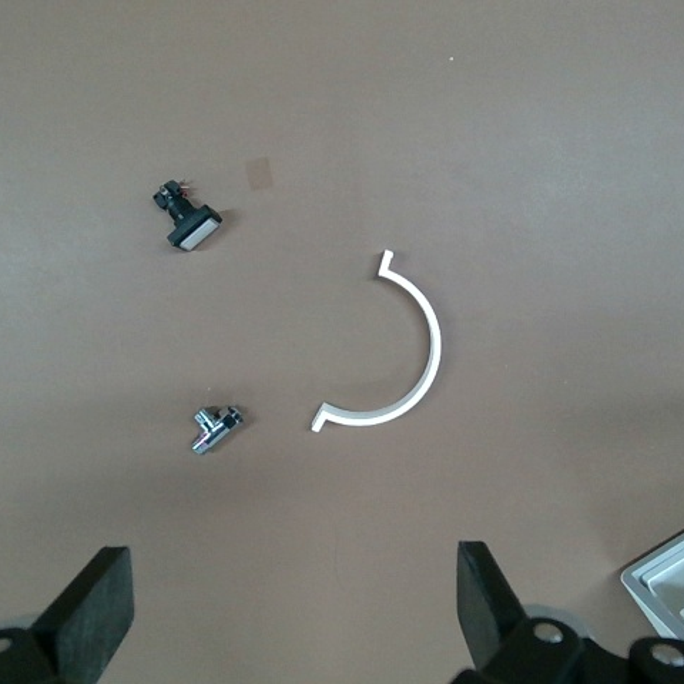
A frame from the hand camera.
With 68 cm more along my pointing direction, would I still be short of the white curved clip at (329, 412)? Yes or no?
No
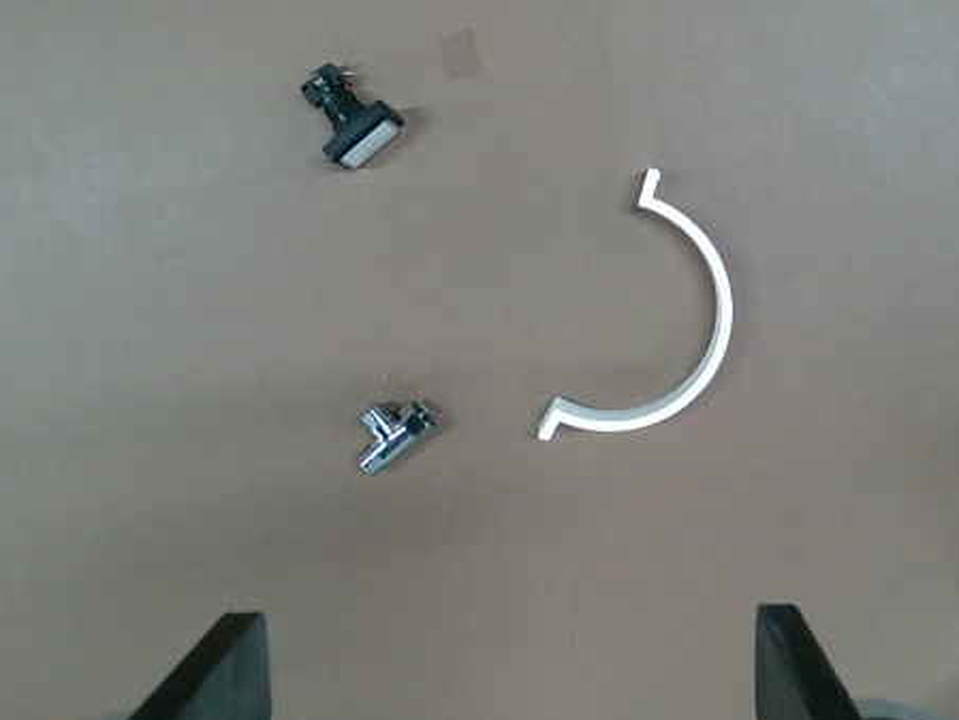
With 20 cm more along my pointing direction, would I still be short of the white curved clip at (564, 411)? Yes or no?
Yes
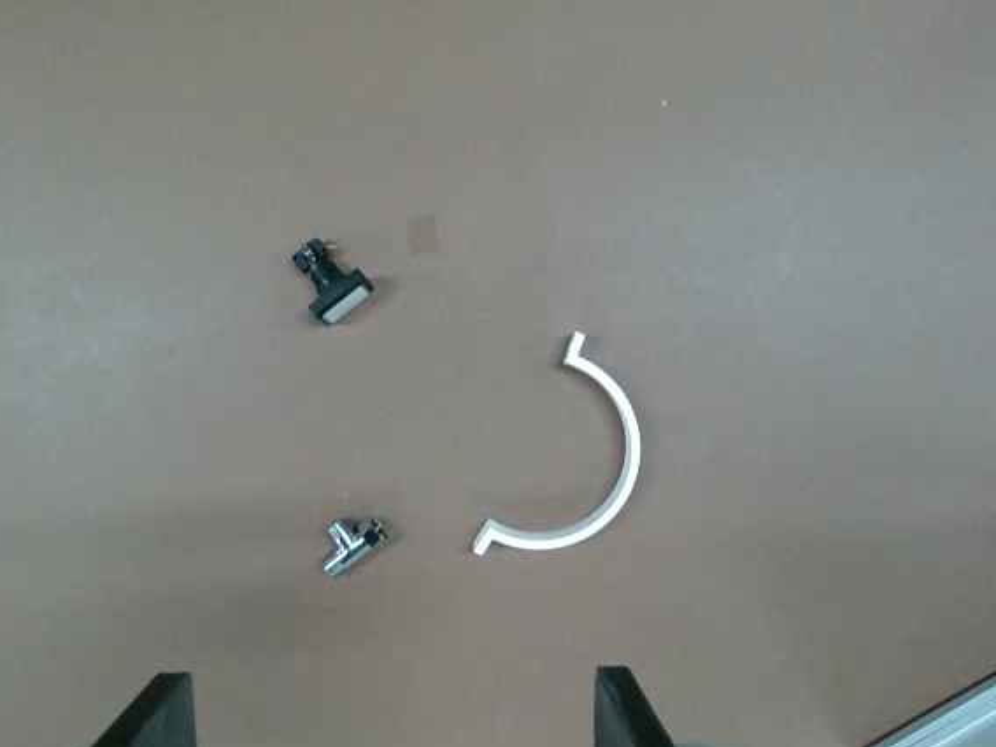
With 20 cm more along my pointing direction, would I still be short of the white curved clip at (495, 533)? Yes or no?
Yes
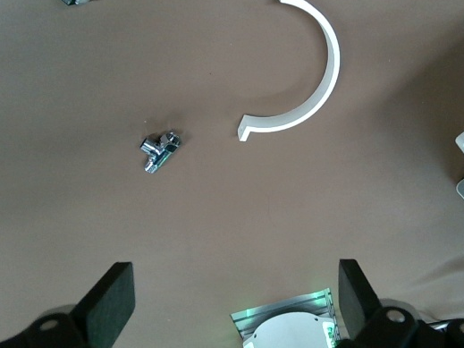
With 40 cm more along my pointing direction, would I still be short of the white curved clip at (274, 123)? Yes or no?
No
